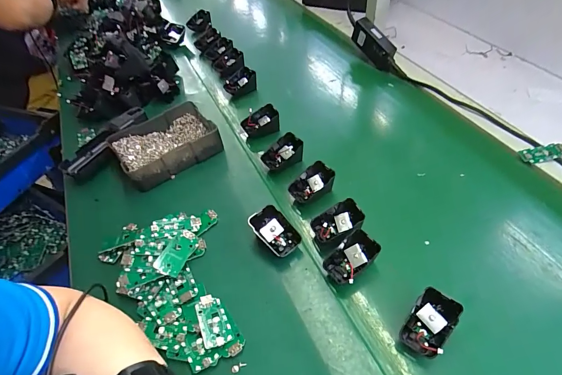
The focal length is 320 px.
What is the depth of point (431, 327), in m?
0.34
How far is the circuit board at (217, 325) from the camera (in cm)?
37.9
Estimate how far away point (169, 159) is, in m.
0.54
